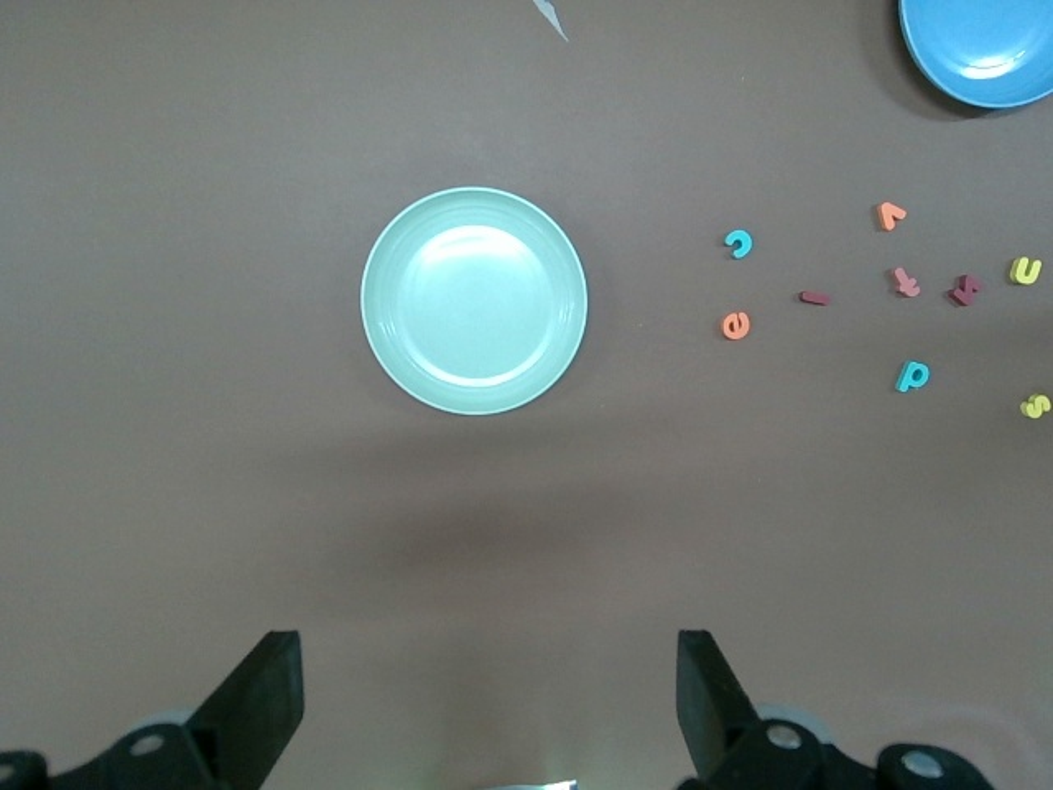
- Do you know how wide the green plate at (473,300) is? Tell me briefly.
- That'd be about 19.9 cm.
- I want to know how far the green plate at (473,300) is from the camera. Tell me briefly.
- It's roughly 57.9 cm from the lens.
